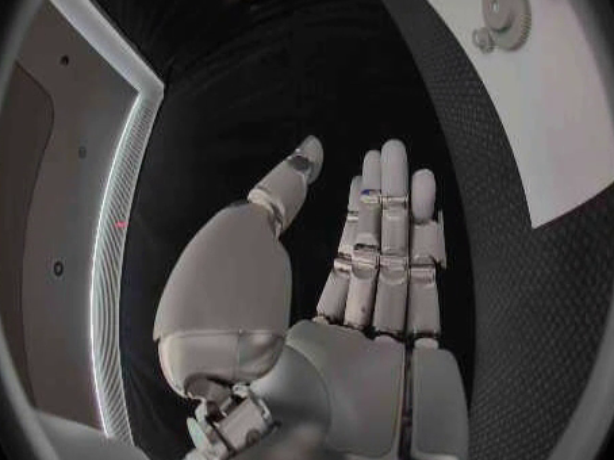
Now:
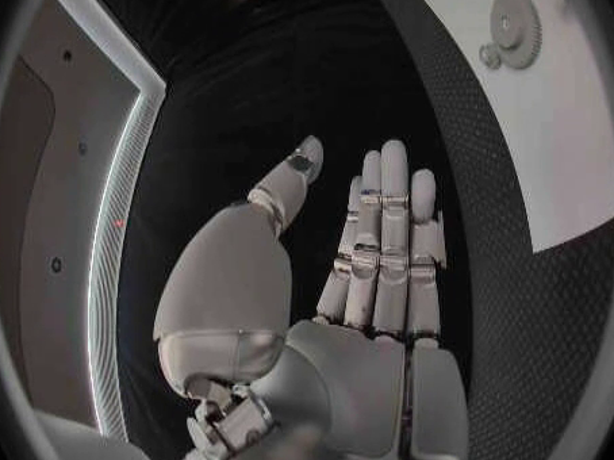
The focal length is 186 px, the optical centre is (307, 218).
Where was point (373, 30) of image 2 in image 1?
[370, 24]
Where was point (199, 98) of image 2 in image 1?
[197, 97]
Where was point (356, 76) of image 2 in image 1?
[353, 70]
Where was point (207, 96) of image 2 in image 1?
[205, 95]
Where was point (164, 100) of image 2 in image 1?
[162, 101]
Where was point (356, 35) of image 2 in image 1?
[353, 30]
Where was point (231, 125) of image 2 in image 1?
[230, 122]
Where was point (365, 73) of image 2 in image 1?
[363, 67]
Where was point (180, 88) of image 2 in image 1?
[178, 88]
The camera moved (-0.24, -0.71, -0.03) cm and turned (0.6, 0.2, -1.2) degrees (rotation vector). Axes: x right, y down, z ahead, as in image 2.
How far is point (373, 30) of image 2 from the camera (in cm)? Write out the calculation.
In image 1: (370, 24)
Lens distortion: too large to triangulate
Depth by eye ~ 62.0 cm
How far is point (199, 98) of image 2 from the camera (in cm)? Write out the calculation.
In image 1: (197, 97)
Lens distortion: too large to triangulate
Depth by eye ~ 88.3 cm
